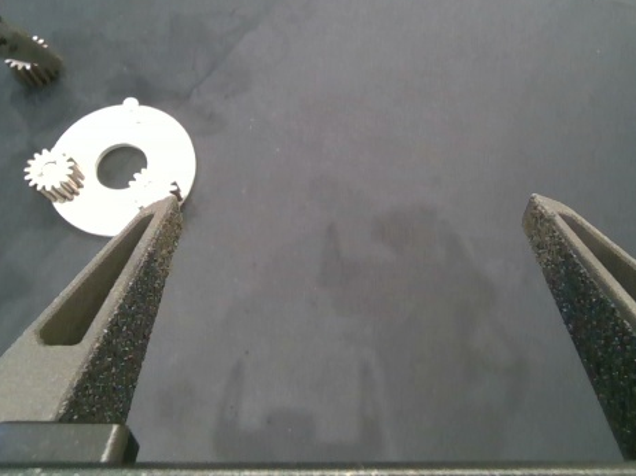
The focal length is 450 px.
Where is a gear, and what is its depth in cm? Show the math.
Pixel: (52, 172)
Opposite edges: (32, 159), (78, 191)
Apparent span = √((78 - 32)² + (191 - 159)²) = 56 px
Physical span ≈ 5.1 cm
Distance from the camera = focal length × physical span / apparent span = 450 × 5.1 / 56 = 41.0 cm
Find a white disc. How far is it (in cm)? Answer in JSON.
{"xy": [129, 125], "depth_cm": 43.3}
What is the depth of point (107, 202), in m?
0.407
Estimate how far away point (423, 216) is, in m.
0.426
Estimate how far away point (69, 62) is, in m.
0.468
